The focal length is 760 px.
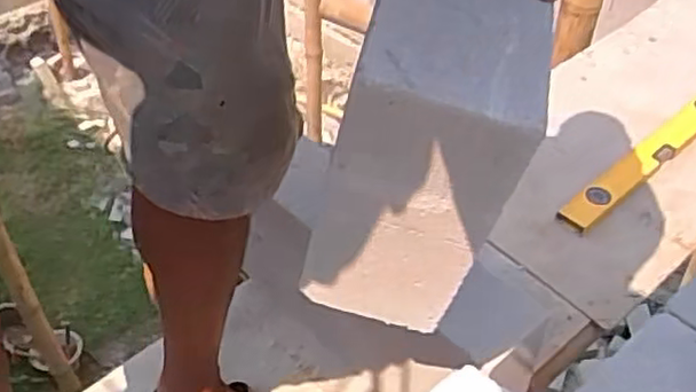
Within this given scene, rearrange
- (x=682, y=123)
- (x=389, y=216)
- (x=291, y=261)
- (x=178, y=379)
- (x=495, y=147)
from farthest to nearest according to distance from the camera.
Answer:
(x=682, y=123) → (x=291, y=261) → (x=178, y=379) → (x=389, y=216) → (x=495, y=147)

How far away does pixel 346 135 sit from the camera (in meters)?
0.40

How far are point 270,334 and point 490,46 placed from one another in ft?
2.10

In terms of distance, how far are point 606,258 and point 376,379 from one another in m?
0.41

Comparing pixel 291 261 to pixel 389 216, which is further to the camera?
pixel 291 261

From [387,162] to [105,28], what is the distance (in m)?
0.21

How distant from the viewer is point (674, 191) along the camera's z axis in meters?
1.20

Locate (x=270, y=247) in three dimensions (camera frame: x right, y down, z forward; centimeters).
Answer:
(-10.1, 7.0, 100.3)

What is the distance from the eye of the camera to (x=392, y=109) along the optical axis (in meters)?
0.38

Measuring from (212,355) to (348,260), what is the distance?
1.201 feet

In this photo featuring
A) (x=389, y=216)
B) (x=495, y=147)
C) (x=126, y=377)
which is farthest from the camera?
(x=126, y=377)

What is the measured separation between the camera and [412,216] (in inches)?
17.05

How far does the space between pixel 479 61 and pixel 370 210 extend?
103 millimetres

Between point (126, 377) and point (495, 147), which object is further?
point (126, 377)

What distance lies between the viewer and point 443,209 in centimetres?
42.1

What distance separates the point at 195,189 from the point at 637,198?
0.81 metres

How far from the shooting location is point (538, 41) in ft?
1.37

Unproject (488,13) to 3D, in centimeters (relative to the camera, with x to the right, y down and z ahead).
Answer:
(7.7, -9.8, 42.6)

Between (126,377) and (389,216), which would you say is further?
(126,377)

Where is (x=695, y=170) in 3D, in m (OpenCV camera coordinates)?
(0.566, -0.039, 1.230)

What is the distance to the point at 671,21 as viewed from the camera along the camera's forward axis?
160.4 cm

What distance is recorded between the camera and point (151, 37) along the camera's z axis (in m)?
0.50

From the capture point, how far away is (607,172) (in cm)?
121.8
